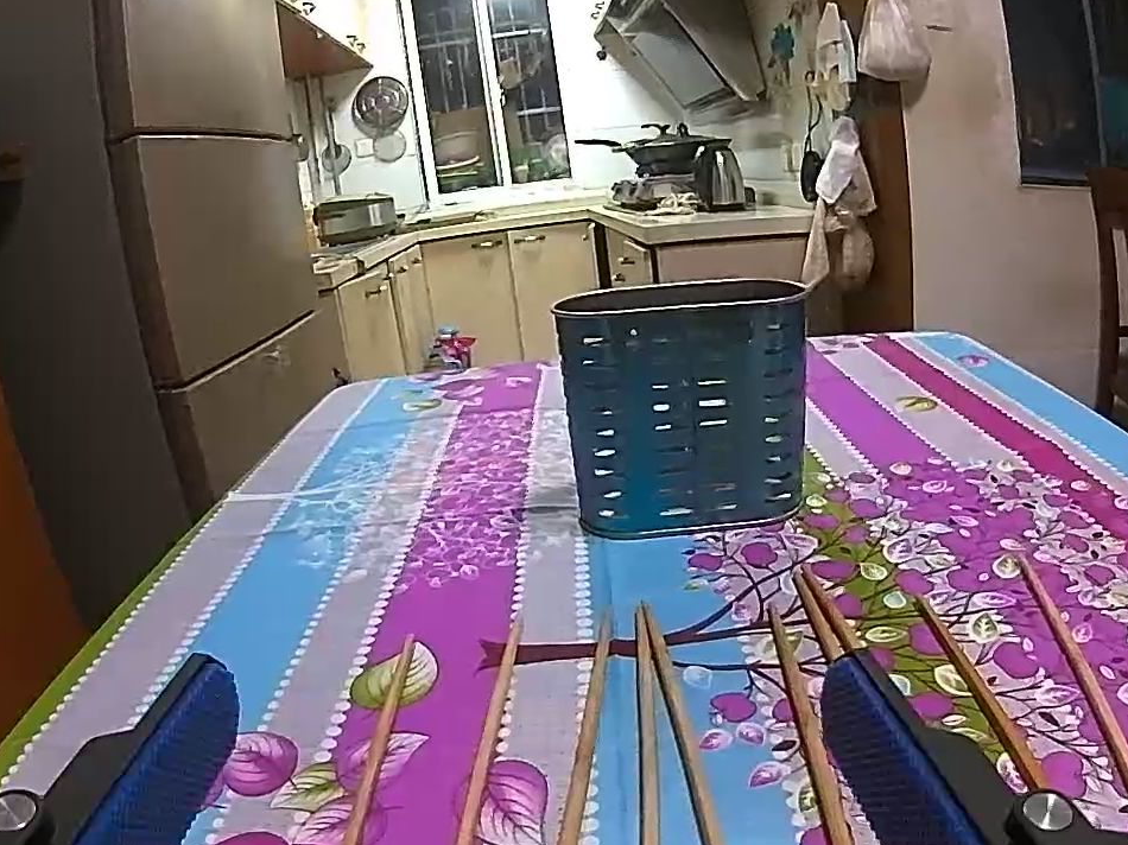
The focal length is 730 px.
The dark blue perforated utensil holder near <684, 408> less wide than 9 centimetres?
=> No.
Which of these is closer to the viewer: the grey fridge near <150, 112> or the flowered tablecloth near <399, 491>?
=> flowered tablecloth
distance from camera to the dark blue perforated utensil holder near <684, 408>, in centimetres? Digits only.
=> 41.4
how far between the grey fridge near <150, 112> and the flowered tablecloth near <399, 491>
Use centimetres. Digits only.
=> 67.4
